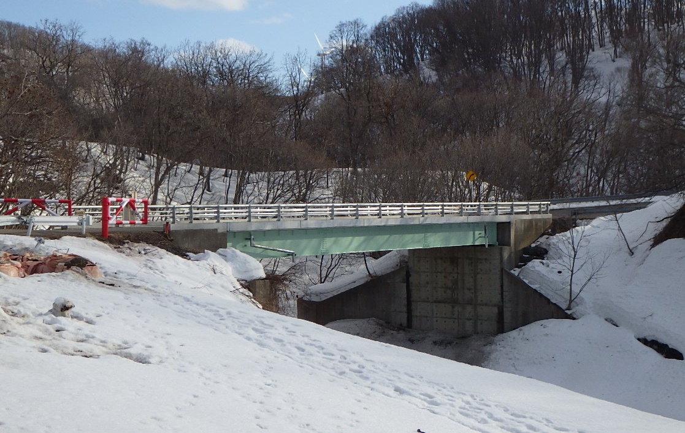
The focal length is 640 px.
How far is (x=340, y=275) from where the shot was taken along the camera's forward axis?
5019 cm

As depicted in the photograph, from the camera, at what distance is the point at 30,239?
591 inches

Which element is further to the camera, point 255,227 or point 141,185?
point 141,185

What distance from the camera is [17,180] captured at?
2811 cm

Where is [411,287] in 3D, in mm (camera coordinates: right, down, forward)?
(3717, 3866, 34812)

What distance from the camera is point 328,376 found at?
998 centimetres

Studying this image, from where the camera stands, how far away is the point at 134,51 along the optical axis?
64.6 m

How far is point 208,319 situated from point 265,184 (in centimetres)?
4246

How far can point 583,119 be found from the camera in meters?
65.1

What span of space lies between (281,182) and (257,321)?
39874 mm

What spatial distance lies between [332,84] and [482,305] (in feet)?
144

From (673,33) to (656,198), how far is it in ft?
106

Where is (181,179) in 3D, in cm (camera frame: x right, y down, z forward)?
(-1277, -294, 5094)

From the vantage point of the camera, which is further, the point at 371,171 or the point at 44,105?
the point at 371,171

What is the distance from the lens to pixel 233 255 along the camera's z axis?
1886cm

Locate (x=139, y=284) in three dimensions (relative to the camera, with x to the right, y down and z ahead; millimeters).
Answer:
(-4346, 1451, 13773)

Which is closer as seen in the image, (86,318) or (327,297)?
(86,318)

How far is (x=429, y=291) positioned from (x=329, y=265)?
17.5 meters

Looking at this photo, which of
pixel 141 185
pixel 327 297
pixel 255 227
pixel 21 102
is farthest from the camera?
pixel 141 185

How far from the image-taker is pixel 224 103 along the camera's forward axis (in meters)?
57.8

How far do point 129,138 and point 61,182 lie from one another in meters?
18.1

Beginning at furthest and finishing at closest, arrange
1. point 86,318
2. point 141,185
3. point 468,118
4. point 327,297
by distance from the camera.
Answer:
point 468,118
point 141,185
point 327,297
point 86,318

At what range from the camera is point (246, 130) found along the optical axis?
178 ft
